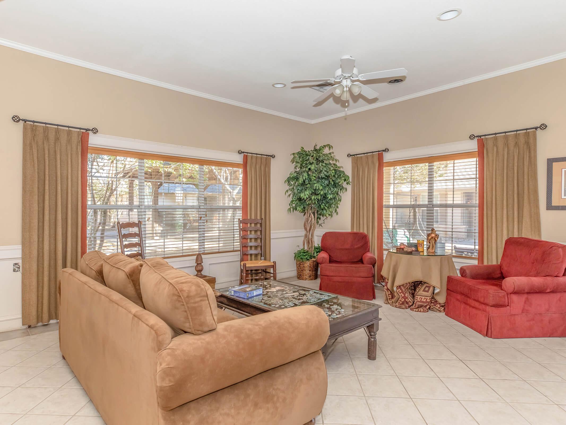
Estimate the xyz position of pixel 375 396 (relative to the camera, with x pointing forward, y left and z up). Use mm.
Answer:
(2365, -631, -1263)

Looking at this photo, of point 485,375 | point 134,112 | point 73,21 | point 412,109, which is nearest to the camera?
point 485,375

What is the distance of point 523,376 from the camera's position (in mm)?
2649

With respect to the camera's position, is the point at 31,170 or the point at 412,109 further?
the point at 412,109

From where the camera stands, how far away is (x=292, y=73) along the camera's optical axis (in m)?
4.38

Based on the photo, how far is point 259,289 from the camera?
327cm

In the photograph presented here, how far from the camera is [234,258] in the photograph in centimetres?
552

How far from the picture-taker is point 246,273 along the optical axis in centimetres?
535

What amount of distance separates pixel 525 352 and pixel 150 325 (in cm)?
326

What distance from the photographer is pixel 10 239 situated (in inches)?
139

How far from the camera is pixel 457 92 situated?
187 inches

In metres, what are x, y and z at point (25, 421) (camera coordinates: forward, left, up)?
(2.05, 1.57, -1.27)

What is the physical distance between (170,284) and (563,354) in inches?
136

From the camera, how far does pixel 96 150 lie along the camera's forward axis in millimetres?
4136

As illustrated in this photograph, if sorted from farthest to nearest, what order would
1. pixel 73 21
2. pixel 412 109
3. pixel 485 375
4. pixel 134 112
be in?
pixel 412 109 → pixel 134 112 → pixel 73 21 → pixel 485 375

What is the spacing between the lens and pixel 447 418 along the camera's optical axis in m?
2.13

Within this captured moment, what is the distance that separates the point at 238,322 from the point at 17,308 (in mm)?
3259

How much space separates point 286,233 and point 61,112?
12.7ft

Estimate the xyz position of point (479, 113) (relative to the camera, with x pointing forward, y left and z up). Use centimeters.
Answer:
(457, -258, 131)

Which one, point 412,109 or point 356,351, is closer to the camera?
point 356,351

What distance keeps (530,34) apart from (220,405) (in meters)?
4.29

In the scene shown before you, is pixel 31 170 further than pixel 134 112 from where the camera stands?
No

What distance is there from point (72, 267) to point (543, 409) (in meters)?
4.49
